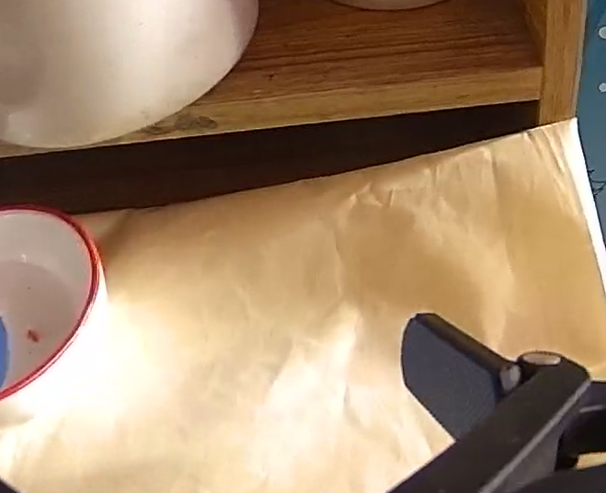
> How do the red-rimmed white bowl at (4, 290) and the spot at pixel (440, 490) compare, which is closer to the camera?
spot at pixel (440, 490)
> From this vantage point, how far off is the spot at pixel (523, 405) in millimetres? Number only.
84
> Depth to the spot at pixel (543, 46), please. Report lengths in millimetres. Number only.
193
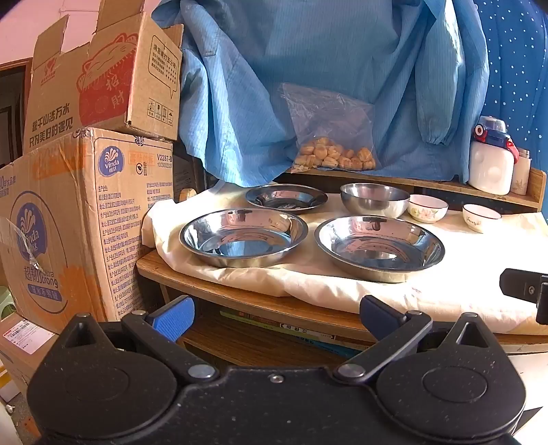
> How do the spot at pixel (318, 248) and the flower at (427, 208) compare, which is closer to the camera?
spot at pixel (318, 248)
> From this vantage point, how far off is the spot at pixel (187, 305) in millimetres? Number only.
126
> Depth to the smaller back plate at (286, 199), please. Report lengths in millimetres. Number only.
525
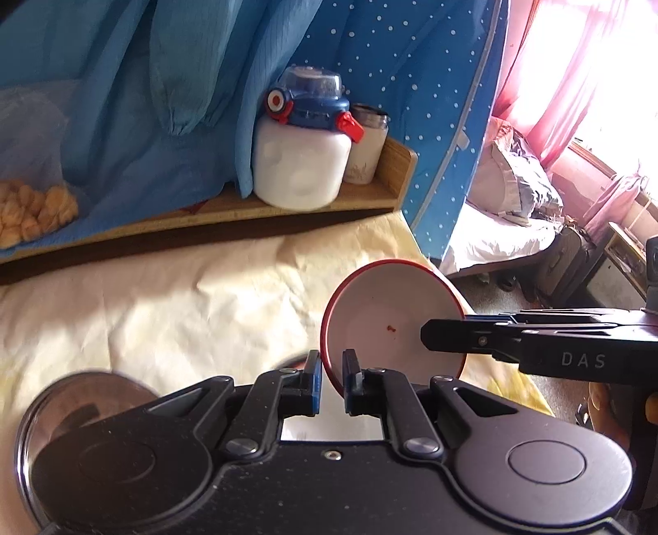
> How do the blue cap at (316, 113) and the spot at pixel (551, 214) compare, which is closer to the camera?
blue cap at (316, 113)
> From this vantage point, how far off is the red-rimmed white bowl at (386, 325) in millimetres? Number only.
174
> Depth to the spot at pixel (428, 122), please. Report lengths in millimetres. Number only.
433
